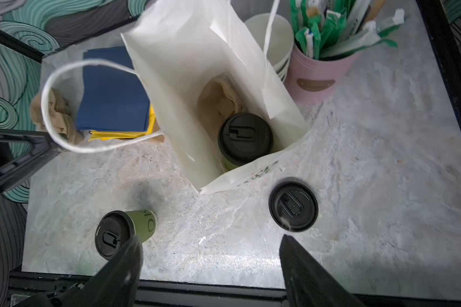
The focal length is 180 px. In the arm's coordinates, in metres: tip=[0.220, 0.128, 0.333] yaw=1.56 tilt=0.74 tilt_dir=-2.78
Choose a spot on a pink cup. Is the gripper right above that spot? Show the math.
Pink cup: pixel (314, 76)
Going straight down, the gripper lands at: (256, 198)
Error right in the image ~ 0.110 m
Error up in the image ~ 0.185 m
Image right, in the arm's axes = (cos(yaw), sin(yaw)) = (cos(1.56), sin(1.56)) = (0.011, 1.000)
Image up, in the arm's axes = (-sin(yaw), cos(yaw)) = (-1.000, 0.011)
Move = error right * image right + error up * image up = 0.110 * (0.011, 1.000) + 0.185 * (-1.000, 0.011) = (-0.184, 0.112) m
New position = tip + move = (0.220, 0.128) + (-0.184, 0.112) = (0.036, 0.240) m
Distance to move = sqrt((-0.184)**2 + 0.112**2) = 0.215 m
Lined up (within 0.02 m)? 0.215 >= 0.02, so no
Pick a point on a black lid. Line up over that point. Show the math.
Black lid: pixel (294, 207)
Going straight down, the gripper lands at: (256, 198)
Error right in the image ~ 0.071 m
Error up in the image ~ -0.012 m
Image right, in the arm's axes = (cos(yaw), sin(yaw)) = (cos(1.56), sin(1.56)) = (0.011, 1.000)
Image up, in the arm's axes = (-sin(yaw), cos(yaw)) = (-1.000, 0.011)
Move = error right * image right + error up * image up = 0.071 * (0.011, 1.000) + (-0.012) * (-1.000, 0.011) = (0.013, 0.071) m
New position = tip + move = (0.220, 0.128) + (0.013, 0.071) = (0.233, 0.199) m
Distance to move = sqrt(0.013**2 + 0.071**2) = 0.072 m
Lined up to begin with (within 0.02 m)? 0.072 >= 0.02, so no
